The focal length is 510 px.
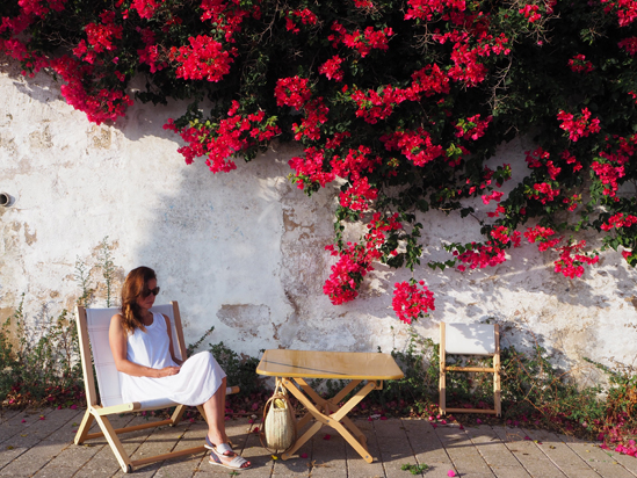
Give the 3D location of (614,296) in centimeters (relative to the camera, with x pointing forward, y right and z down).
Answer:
(429, 244, 47)

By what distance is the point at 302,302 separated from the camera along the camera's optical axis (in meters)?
4.42

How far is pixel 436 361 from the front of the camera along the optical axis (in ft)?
14.2

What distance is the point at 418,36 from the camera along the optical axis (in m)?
3.91

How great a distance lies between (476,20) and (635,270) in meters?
2.41

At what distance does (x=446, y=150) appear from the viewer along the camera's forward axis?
4.09 metres

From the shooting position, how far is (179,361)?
12.0 feet

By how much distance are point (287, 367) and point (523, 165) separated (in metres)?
2.60

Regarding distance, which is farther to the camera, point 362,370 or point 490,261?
point 490,261

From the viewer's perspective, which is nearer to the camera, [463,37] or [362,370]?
[362,370]

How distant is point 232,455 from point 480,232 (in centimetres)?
261

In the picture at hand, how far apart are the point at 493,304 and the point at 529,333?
1.24 ft

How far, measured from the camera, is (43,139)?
451 centimetres

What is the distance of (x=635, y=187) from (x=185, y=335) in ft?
13.0

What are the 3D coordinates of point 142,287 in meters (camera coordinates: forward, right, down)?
(3.37, -1.16, 0.32)

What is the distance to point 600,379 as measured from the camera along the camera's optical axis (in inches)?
169

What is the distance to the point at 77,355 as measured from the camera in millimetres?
4487

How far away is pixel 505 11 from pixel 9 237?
4458 millimetres

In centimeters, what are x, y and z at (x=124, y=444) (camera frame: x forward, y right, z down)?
(348, -132, 140)

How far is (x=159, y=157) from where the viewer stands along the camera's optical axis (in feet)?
14.6
